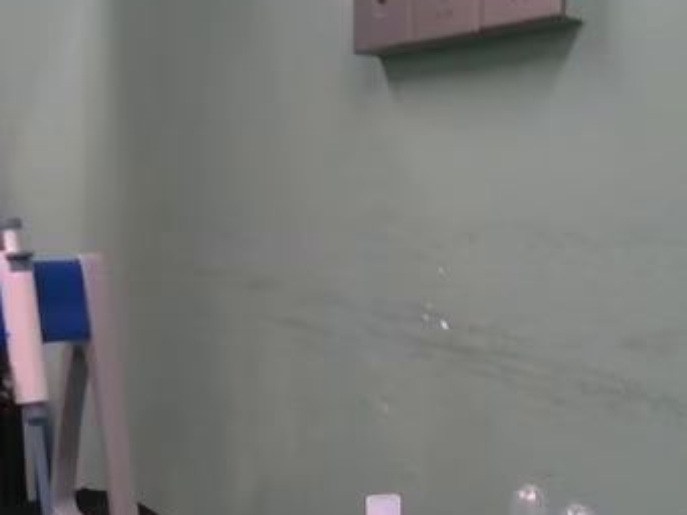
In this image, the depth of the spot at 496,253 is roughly 0.805 meters.
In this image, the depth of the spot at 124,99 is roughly 1.354 meters.
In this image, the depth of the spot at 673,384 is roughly 0.672 meters.
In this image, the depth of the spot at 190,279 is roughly 1.232 meters.
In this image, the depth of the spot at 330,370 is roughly 1.000 meters.
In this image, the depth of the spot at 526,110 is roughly 0.772 meters.
